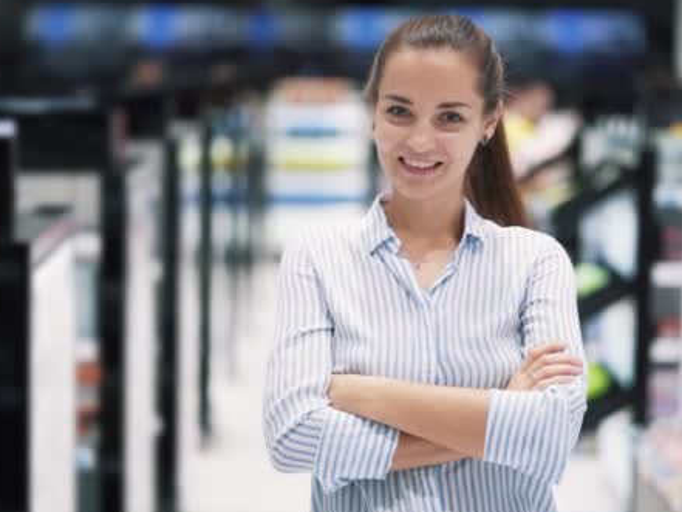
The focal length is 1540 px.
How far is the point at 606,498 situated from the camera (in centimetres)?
706

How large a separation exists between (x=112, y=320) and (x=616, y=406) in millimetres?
1527

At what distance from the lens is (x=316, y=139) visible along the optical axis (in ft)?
50.7

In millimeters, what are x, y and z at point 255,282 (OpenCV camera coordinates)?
(-782, 242, 14231)

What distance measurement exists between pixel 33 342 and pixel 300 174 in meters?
12.7

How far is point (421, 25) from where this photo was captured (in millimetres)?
2025

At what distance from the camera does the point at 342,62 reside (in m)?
17.8

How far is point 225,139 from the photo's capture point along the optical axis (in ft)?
31.2

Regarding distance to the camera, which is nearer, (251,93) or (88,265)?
(88,265)

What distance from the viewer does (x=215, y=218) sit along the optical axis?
9917 mm

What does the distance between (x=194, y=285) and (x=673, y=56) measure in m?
11.4

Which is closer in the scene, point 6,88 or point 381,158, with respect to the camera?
point 381,158

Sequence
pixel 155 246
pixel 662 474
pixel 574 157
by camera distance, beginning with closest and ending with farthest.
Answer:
1. pixel 662 474
2. pixel 155 246
3. pixel 574 157

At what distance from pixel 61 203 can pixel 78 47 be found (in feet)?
46.8

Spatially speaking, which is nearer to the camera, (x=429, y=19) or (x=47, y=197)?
(x=429, y=19)

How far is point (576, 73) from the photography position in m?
18.3

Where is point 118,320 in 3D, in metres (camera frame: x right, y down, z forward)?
(-0.67, 0.20, 4.69)

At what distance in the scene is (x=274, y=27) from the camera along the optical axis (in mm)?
18685

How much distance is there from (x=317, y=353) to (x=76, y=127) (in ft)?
10.4

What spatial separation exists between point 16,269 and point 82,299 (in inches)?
96.8

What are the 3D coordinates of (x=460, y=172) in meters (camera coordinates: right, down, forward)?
(0.16, -0.11, 2.04)

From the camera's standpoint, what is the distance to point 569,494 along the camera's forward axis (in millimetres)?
7106

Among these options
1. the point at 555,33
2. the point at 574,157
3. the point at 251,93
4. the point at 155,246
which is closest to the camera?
the point at 155,246
